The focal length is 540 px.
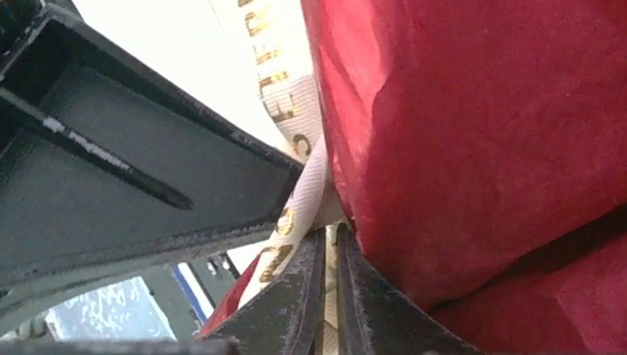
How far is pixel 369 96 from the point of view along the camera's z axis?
0.232ft

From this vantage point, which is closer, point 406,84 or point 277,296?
point 406,84

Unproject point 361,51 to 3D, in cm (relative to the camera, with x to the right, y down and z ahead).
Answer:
(0.6, -1.5, 6.6)

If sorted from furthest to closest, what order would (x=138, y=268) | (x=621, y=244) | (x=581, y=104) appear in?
(x=138, y=268) → (x=621, y=244) → (x=581, y=104)

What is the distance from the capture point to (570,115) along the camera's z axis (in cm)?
6.6

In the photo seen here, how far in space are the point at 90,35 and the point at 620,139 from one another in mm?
113

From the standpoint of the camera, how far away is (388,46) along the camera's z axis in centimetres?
6.3

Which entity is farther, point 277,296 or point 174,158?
point 174,158

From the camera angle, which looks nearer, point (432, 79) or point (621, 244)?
point (432, 79)

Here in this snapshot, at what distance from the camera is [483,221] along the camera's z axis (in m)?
0.09

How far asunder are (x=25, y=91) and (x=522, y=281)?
117mm

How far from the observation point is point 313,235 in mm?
135

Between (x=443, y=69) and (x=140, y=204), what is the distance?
0.09 meters

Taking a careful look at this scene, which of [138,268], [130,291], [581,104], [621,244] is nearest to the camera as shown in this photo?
[581,104]

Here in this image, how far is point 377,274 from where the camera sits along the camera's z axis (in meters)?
0.11

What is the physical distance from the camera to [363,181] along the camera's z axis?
8.5cm

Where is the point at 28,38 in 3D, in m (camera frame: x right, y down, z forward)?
(-0.064, -0.031, 0.124)

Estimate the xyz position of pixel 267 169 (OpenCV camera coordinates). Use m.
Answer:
(-0.012, -0.002, 0.138)

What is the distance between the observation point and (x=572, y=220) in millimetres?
82

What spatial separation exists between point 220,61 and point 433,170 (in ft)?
0.56

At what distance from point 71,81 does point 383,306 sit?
0.10 metres

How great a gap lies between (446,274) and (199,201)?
0.206ft

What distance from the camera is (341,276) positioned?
116mm
